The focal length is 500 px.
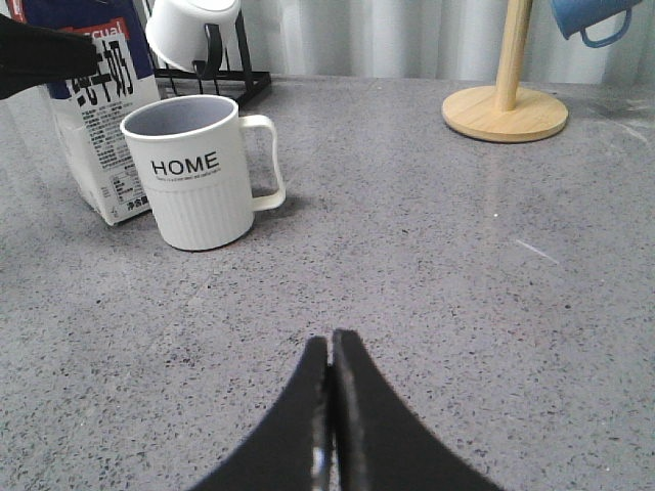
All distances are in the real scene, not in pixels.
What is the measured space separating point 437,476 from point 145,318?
28.6cm

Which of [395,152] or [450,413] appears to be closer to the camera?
[450,413]

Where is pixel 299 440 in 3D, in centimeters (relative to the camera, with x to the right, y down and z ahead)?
(-0.5, 3.0, 7.3)

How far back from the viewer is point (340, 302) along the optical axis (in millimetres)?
317

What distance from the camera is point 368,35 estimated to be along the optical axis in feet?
2.22

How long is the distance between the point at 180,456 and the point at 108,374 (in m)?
0.07

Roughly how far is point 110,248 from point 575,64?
1.803 ft

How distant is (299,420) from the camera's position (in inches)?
3.09

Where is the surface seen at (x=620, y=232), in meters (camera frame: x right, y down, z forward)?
(0.200, -0.001, 0.351)

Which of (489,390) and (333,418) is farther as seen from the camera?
(489,390)

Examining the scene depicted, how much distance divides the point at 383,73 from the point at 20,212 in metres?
0.47

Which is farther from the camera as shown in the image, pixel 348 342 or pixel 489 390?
pixel 489 390

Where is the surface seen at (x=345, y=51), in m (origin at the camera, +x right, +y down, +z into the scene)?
(0.019, -0.257, 0.707)

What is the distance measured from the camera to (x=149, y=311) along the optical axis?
1.057 feet

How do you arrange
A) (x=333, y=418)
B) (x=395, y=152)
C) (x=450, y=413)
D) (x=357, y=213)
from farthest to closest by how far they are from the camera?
(x=395, y=152) > (x=357, y=213) > (x=450, y=413) > (x=333, y=418)

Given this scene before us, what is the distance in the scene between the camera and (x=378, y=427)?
0.250ft

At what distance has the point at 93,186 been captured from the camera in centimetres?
38.7

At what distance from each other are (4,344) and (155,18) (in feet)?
1.02

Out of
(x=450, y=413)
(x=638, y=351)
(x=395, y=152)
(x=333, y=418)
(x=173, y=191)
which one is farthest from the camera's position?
(x=395, y=152)

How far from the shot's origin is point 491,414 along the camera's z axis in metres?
0.24

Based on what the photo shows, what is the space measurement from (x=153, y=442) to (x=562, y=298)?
0.24m

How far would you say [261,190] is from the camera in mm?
446

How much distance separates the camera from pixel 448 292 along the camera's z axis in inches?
12.45
